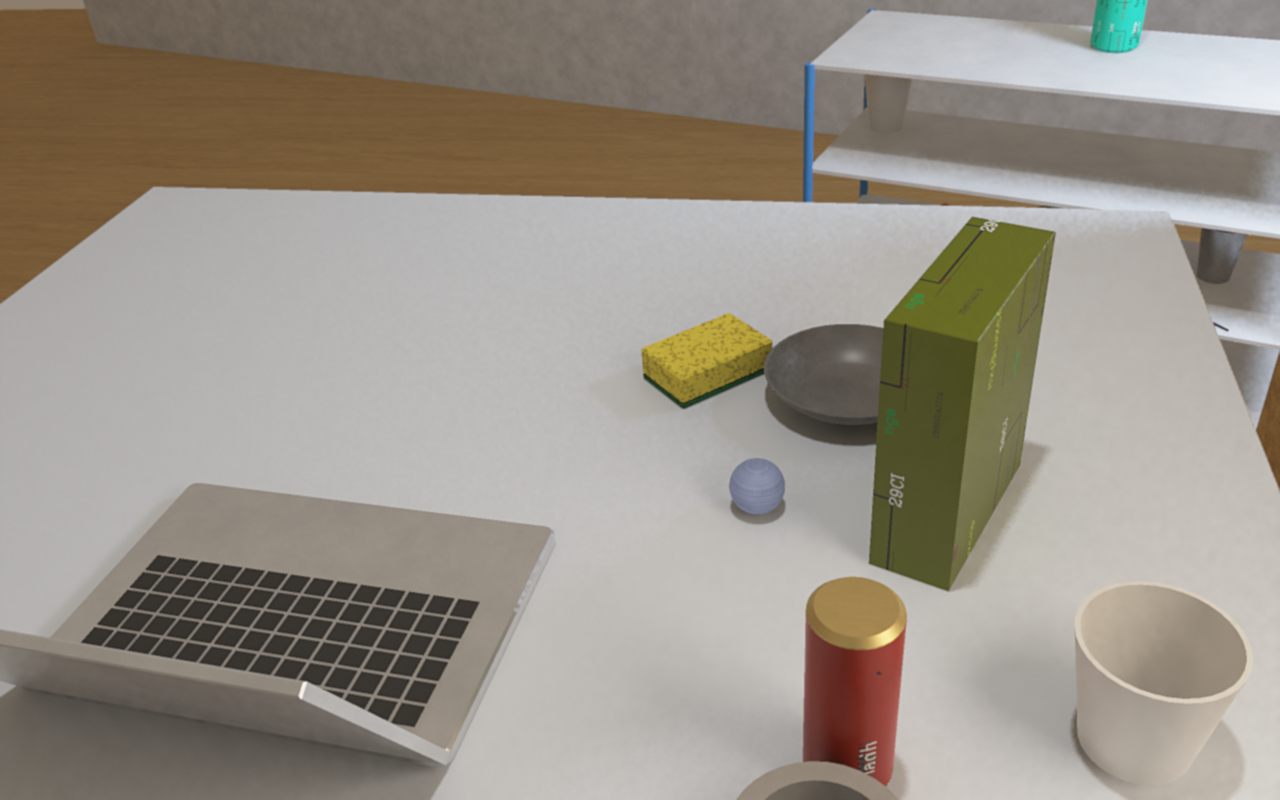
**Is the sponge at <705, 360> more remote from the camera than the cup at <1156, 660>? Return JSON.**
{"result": true}

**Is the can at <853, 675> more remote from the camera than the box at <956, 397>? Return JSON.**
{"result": false}

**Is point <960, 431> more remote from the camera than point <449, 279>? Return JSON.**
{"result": false}

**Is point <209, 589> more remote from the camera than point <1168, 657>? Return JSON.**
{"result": true}

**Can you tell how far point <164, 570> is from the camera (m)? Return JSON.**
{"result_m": 0.846}

